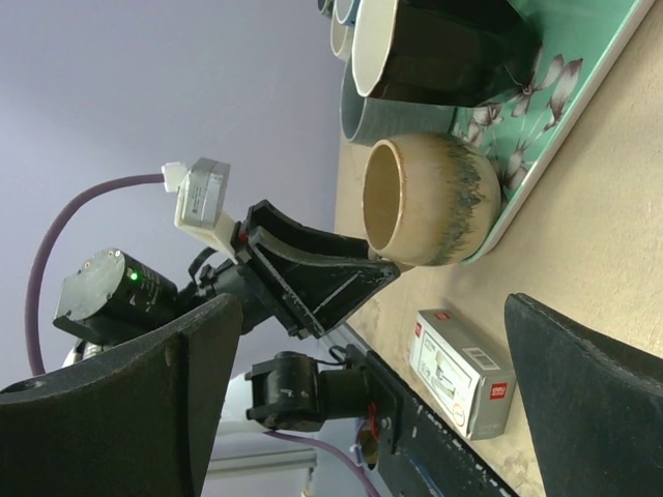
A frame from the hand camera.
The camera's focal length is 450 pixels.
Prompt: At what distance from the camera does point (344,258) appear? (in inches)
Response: 14.3 inches

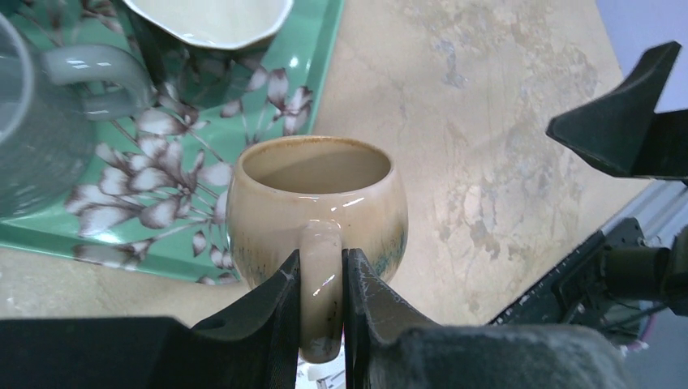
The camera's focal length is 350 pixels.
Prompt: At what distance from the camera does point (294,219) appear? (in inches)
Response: 5.8 inches

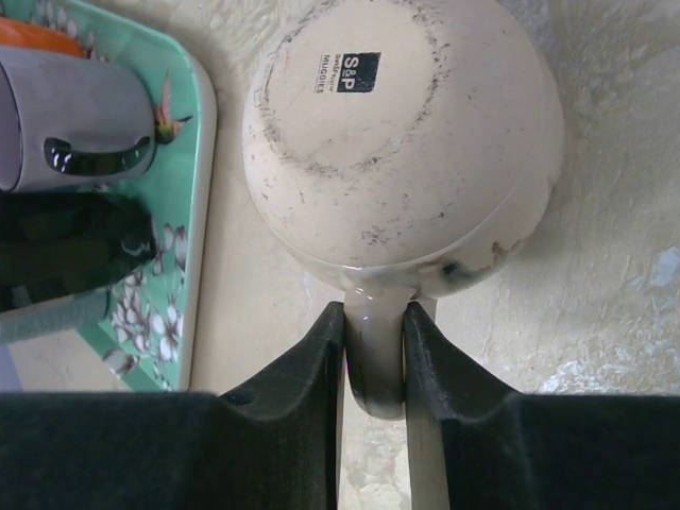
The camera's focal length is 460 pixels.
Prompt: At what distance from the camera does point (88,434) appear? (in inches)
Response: 1.3 inches

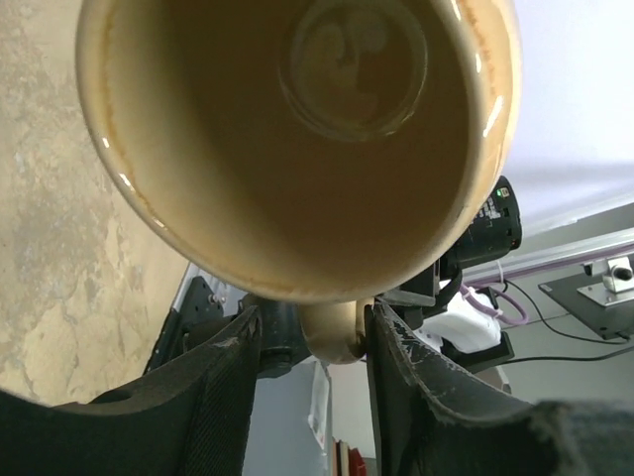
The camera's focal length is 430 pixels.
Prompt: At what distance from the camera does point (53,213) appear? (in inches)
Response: 14.2 inches

